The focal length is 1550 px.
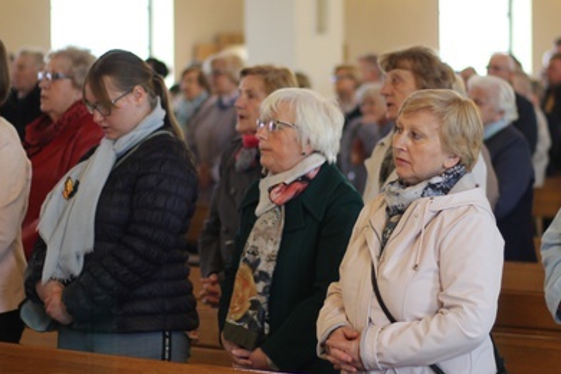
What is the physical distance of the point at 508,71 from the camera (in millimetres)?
10185

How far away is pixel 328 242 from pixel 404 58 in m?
1.21

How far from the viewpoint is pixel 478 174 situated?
4.85 metres

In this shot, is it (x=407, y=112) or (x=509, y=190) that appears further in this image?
(x=509, y=190)

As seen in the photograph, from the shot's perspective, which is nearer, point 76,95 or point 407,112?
point 407,112

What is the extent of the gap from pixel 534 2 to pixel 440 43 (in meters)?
1.74

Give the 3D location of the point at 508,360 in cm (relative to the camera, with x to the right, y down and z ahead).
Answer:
(61, 47, 418)

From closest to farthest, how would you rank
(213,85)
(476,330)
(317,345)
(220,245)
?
1. (476,330)
2. (317,345)
3. (220,245)
4. (213,85)

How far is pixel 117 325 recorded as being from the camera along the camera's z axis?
4298mm

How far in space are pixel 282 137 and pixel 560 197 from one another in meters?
5.75

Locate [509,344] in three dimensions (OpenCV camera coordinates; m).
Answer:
(0.62, 0.42, 4.19)

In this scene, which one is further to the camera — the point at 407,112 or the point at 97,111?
the point at 97,111

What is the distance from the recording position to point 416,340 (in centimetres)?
340

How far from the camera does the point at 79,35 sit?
1864cm

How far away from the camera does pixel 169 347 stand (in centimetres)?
436

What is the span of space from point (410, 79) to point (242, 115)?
2.22 ft

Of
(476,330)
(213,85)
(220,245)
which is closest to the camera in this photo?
(476,330)

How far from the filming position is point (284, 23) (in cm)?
1256

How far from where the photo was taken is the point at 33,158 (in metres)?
5.45

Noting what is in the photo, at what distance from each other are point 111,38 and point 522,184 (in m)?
12.9

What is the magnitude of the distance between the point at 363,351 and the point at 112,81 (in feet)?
4.18

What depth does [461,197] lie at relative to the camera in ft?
11.5

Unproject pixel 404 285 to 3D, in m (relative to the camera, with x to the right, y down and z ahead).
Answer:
(0.28, 0.22, 3.48)
